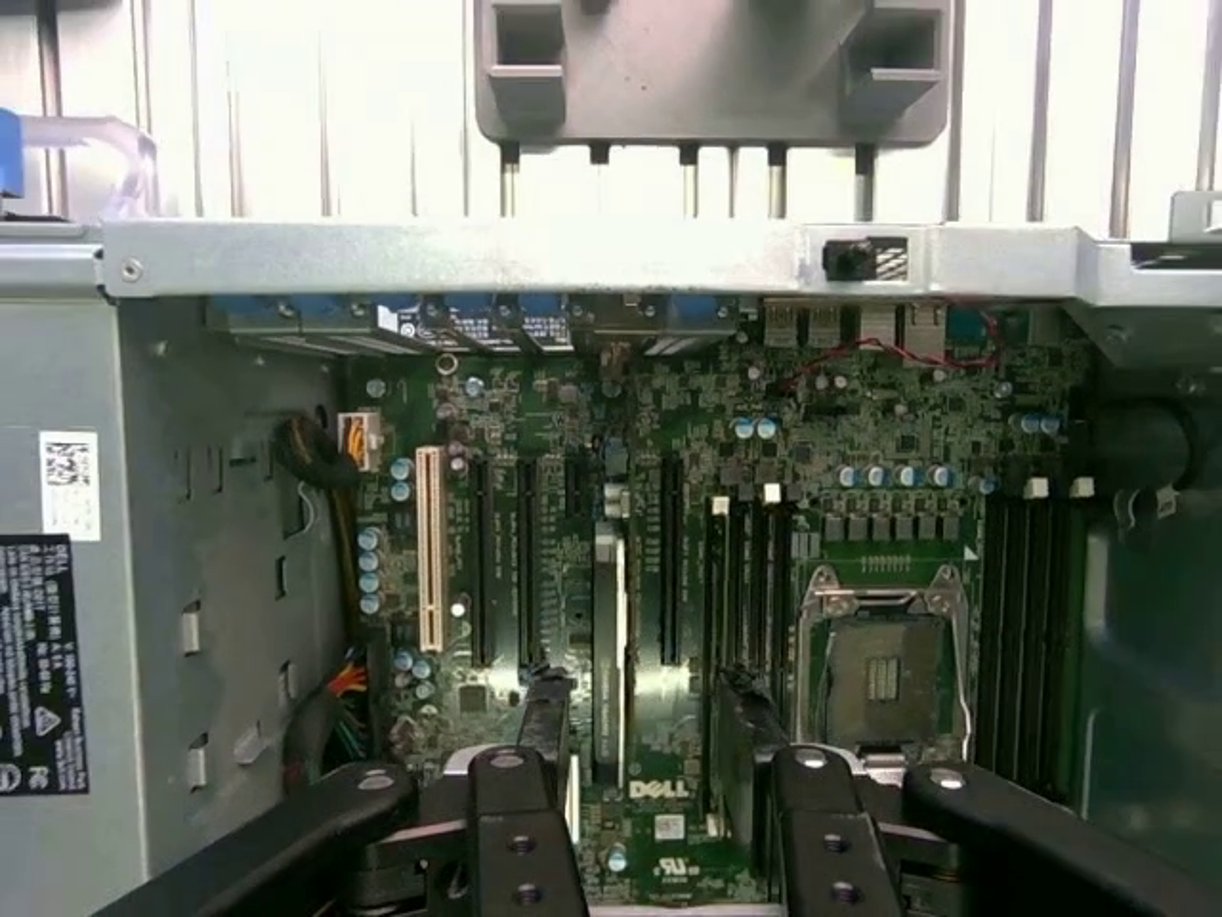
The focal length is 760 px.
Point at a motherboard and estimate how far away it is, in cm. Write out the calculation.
Pixel: (753, 505)
Endpoints: (371, 646), (984, 576)
Span in the image = sqrt((984 - 371)^2 + (646 - 576)^2) = 617 px
True span ≈ 26.9 cm
Depth = focal length * true span / span in the image = 760 * 26.9 / 617 = 33.1 cm
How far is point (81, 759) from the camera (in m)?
0.181
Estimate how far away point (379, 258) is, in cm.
16.8
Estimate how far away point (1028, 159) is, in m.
0.339
